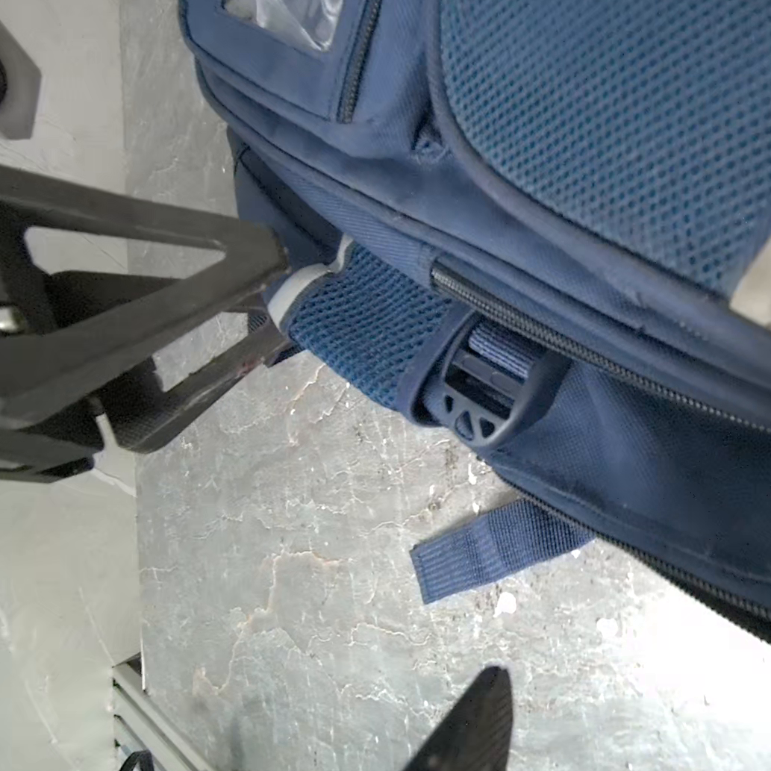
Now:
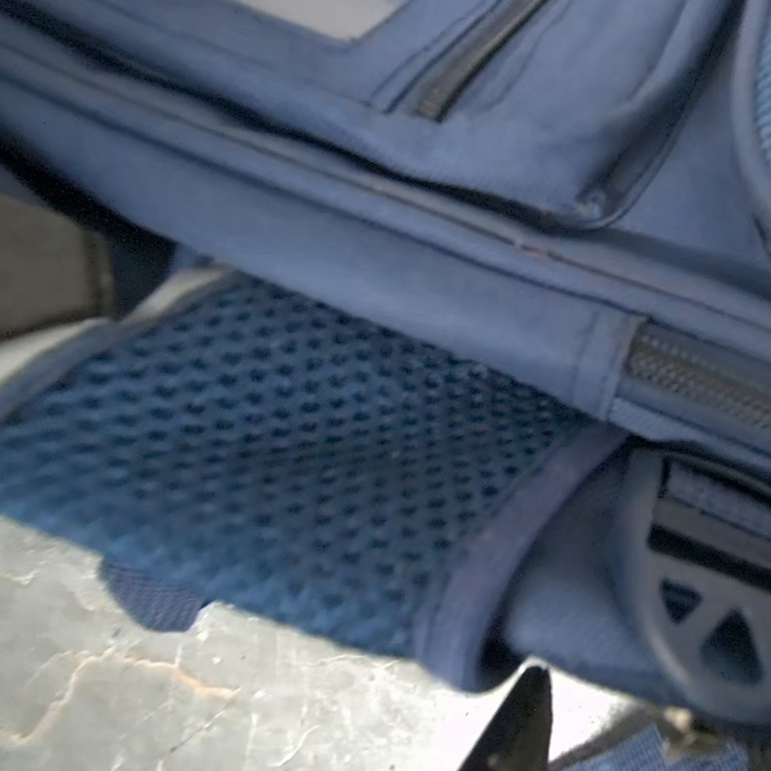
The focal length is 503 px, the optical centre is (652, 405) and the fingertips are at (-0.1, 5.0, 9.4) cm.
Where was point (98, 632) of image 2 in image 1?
[275, 541]
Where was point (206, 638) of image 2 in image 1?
[318, 531]
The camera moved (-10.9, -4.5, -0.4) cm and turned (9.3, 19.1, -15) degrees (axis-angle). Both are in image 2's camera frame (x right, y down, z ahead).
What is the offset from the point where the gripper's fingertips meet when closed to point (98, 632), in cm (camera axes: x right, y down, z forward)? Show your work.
Same point in image 1: (275, 541)
Lens distortion: small
Without the rotation = (275, 541) rotated by (-9.3, -19.1, 15) degrees = (-186, 530)
Disparity in x = -186 - 98 = -284 px
Pixels from centre = -186 - 652 = -838 px
Depth = (focal length * move right - pixels from centre * move ahead) / disparity = (503 * (-10.9) - (-838) * (-0.4)) / (-284) = (-5482.7 - 335.2) / (-284) = -5817.9 / (-284) = 20.5 cm
Right of the camera: about -22.7 cm
Down from the camera: about 8.7 cm
Offset = (right, down, depth) - fingertips = (-22.7, 8.7, 20.5) - (-0.1, 5.0, 9.4) = (-22.6, 3.7, 11.1) cm
Between the fingers? no
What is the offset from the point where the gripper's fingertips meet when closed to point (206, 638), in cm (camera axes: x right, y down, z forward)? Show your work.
Same point in image 1: (318, 531)
Lens distortion: small
Without the rotation = (318, 531) rotated by (-9.3, -19.1, 15) degrees = (-89, 528)
Disparity in x = -89 - 206 = -295 px
Pixels from centre = -89 - 652 = -741 px
Depth = (focal length * move right - pixels from centre * move ahead) / disparity = (503 * (-10.9) - (-741) * (-0.4)) / (-295) = (-5482.7 - 296.4) / (-295) = -5779.1 / (-295) = 19.6 cm
Right of the camera: about -17.4 cm
Down from the camera: about 8.5 cm
Offset = (right, down, depth) - fingertips = (-17.4, 8.5, 19.6) - (-0.1, 5.0, 9.4) = (-17.3, 3.5, 10.2) cm
Between the fingers? no
